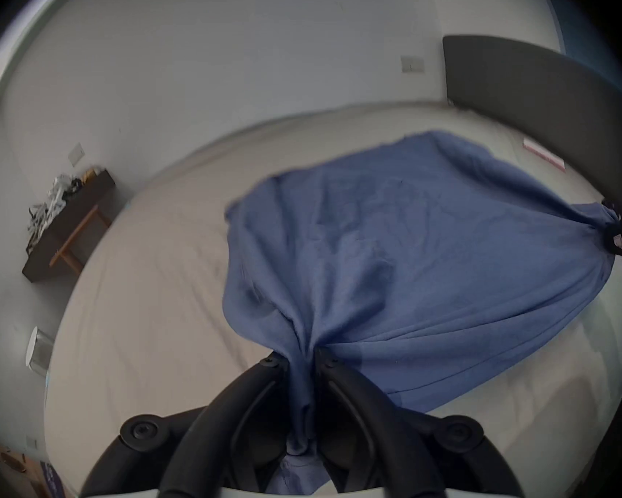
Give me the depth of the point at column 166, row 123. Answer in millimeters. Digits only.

825

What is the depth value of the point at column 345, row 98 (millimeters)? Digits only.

961

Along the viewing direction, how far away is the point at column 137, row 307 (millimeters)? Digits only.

268

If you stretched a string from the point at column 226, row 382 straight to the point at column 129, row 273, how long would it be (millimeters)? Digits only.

376

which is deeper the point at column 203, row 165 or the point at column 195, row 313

point at column 203, row 165

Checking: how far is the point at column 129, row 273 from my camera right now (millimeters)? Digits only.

345

